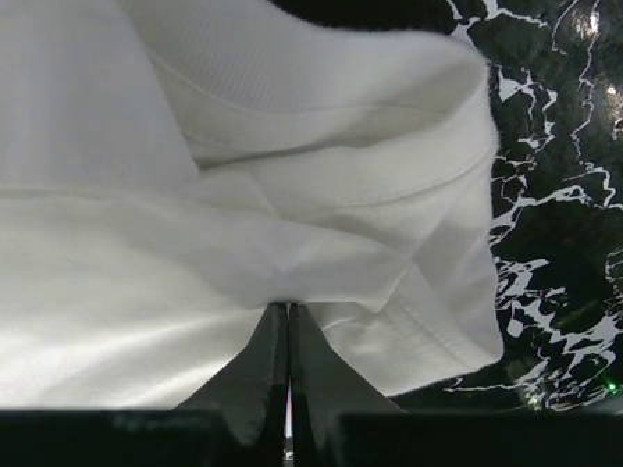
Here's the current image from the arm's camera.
- please estimate depth for point (223, 141)
Use inches. Tell me briefly.
- Depth: 4.3 in.
- please estimate depth for point (353, 402)
Use inches. Tell me briefly.
- Depth: 3.3 in.
- please estimate depth for point (223, 0)
Use inches. Tell me briefly.
- Depth: 3.5 in.
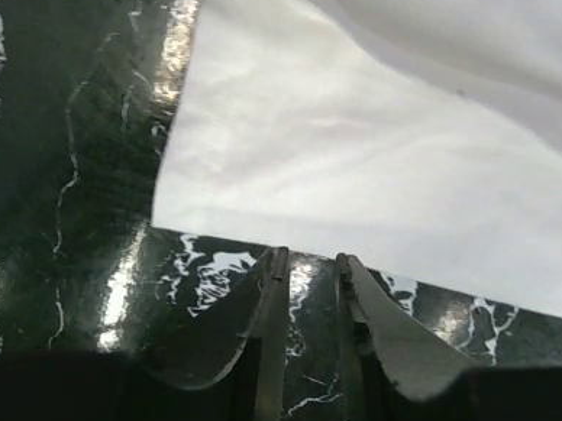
- please estimate depth for point (90, 122)
Use inches. Tell me briefly.
- Depth: 9.6 in.
- please estimate depth for point (48, 264)
Use inches. Tell me briefly.
- Depth: 11.7 in.
- please estimate depth for point (168, 164)
Use inches. Tell me briefly.
- Depth: 9.1 in.
